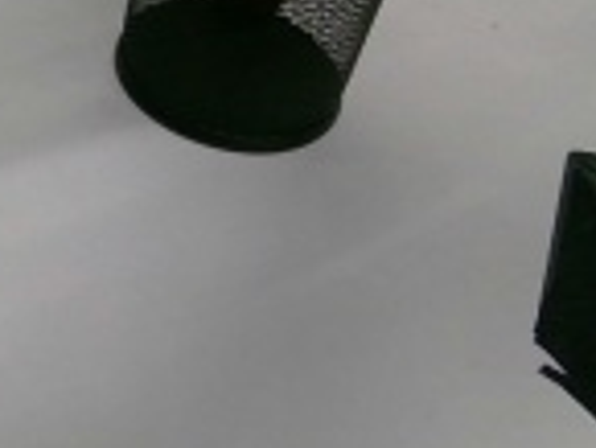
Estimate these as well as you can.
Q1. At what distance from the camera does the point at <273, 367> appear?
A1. It's roughly 24.0 cm from the lens.

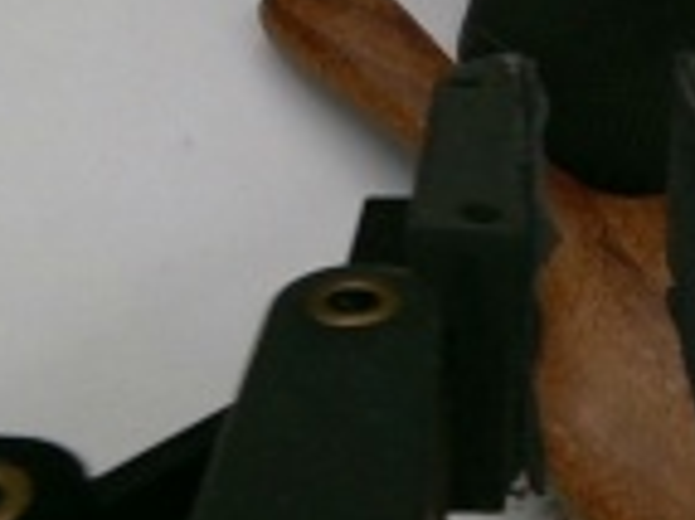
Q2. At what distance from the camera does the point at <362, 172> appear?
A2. It's roughly 25.9 cm from the lens.

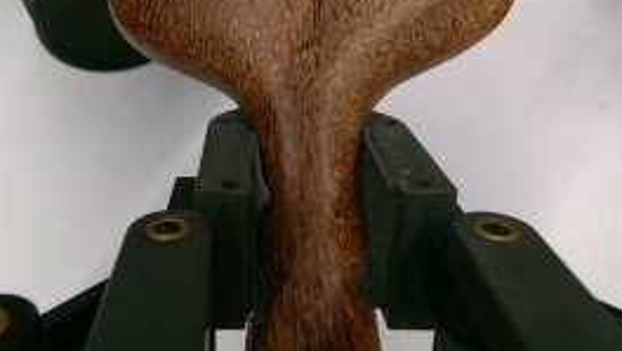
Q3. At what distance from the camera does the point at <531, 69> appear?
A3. It's roughly 26.6 cm from the lens.

